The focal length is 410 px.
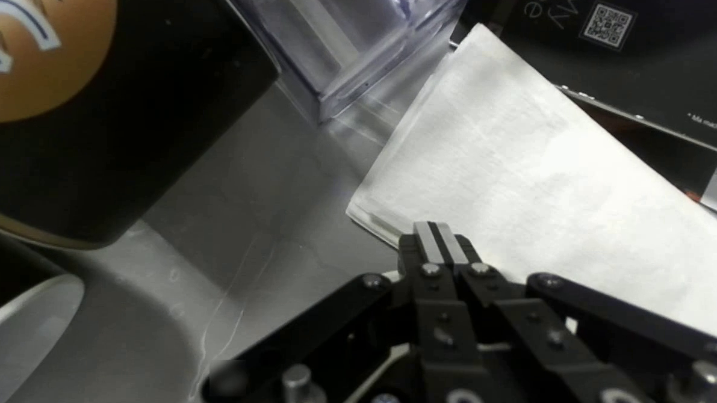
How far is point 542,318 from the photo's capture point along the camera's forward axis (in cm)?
9.6

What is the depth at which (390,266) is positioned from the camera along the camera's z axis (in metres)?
0.20

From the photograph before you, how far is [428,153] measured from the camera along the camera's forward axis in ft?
0.58

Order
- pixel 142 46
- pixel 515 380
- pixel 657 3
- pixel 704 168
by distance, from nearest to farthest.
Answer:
1. pixel 515 380
2. pixel 142 46
3. pixel 657 3
4. pixel 704 168

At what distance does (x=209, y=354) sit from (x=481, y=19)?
204 mm

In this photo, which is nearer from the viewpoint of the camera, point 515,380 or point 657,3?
point 515,380

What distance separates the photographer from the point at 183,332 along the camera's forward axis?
0.643ft

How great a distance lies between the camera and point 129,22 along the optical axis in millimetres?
105

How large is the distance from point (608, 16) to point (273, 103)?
0.16m

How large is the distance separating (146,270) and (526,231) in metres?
0.18

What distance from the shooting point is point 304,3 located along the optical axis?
144mm

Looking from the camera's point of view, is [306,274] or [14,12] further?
[306,274]

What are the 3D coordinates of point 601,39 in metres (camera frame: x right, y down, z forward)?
(0.108, -0.072, 0.185)

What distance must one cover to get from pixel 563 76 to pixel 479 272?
0.378 ft

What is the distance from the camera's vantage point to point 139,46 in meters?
0.11

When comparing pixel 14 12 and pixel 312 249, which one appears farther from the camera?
pixel 312 249

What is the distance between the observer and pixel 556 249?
191 millimetres

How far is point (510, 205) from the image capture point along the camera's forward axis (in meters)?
0.19

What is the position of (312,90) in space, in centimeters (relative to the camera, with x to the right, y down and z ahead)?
(-1.4, -3.4, 12.5)

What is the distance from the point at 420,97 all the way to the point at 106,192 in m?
0.13

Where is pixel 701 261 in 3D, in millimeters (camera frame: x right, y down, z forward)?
(164, 29, 201)

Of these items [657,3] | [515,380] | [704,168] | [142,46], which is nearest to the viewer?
[515,380]
